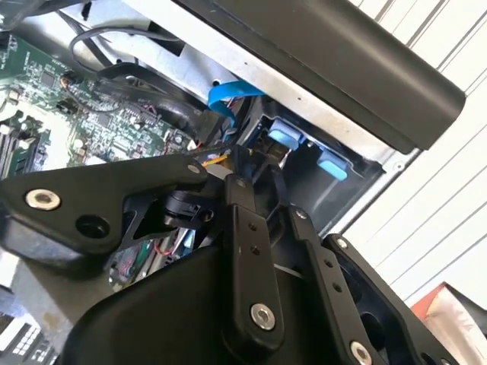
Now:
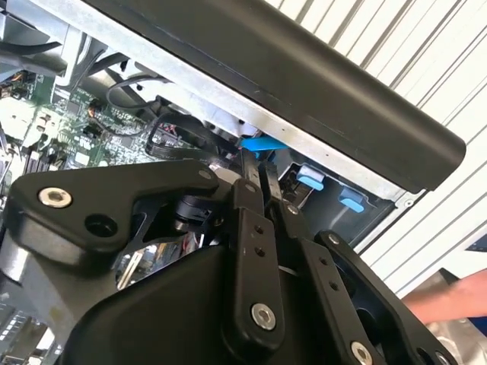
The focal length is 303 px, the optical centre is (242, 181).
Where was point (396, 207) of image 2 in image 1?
[384, 171]
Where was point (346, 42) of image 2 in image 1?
hidden
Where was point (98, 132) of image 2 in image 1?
[73, 107]
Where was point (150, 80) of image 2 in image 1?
[114, 32]
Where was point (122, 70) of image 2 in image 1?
[85, 18]
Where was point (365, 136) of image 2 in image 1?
[344, 76]
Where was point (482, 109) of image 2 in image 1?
out of view
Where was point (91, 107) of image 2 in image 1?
[64, 78]
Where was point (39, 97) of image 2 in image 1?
[13, 67]
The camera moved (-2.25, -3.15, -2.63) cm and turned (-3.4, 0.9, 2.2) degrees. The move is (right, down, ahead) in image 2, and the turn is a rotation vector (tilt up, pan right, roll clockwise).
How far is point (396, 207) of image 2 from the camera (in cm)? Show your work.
Same point in image 1: (384, 171)
Lens distortion: small
With the camera's turn undone = (384, 171) rotated by (3.4, -0.9, -2.2) degrees = (378, 148)
Disparity in y = 148 - 207 = -59 px
Pixels from centre = 148 - 181 = -33 px
Depth = (focal length × move down - pixels from centre × move ahead) / disparity = (303 × (-3.15) - (-33) × (-2.63)) / (-59) = (-954.45 - 86.79) / (-59) = -1041.24 / (-59) = 17.6 cm
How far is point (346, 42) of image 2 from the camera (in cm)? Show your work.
Same point in image 1: hidden, so can't triangulate
Estimated depth ≈ 28.7 cm
